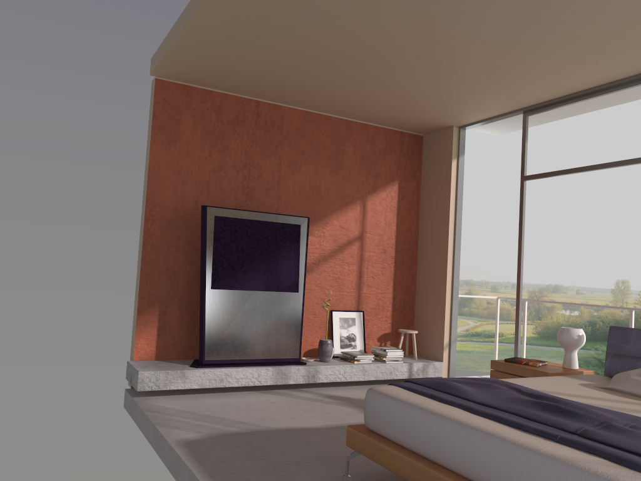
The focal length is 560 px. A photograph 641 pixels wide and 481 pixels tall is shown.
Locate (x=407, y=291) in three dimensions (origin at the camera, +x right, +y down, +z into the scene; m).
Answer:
(1.12, 0.66, 7.16)

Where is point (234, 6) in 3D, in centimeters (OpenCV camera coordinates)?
(-63, -172, 408)

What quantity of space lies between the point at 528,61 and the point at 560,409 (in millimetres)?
3143

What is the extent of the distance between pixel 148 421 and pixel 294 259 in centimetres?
222

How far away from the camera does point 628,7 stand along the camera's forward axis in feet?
12.3

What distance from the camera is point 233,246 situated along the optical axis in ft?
18.4

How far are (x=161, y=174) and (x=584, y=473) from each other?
472 centimetres

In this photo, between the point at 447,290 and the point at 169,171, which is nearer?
the point at 169,171

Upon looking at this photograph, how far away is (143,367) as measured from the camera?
5203 mm

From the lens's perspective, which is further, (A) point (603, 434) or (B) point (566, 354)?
(B) point (566, 354)

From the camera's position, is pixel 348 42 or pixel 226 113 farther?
pixel 226 113

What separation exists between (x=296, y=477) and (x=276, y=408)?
1.71 metres

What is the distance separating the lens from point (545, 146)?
900 inches

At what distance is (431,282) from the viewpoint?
6.98 meters

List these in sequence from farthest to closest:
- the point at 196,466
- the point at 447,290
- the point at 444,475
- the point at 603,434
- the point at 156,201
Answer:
the point at 447,290 > the point at 156,201 > the point at 196,466 > the point at 444,475 > the point at 603,434

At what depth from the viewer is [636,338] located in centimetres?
431

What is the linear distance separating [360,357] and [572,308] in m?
18.7

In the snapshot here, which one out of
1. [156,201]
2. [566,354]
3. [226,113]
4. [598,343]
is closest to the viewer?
[566,354]

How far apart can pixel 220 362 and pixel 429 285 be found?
2892 millimetres

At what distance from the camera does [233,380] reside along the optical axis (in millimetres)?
5408

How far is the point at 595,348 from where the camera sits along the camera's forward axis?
864 inches

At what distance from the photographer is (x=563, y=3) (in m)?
3.76

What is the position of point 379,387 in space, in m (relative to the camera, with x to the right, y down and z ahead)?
(0.36, 0.91, 3.42)
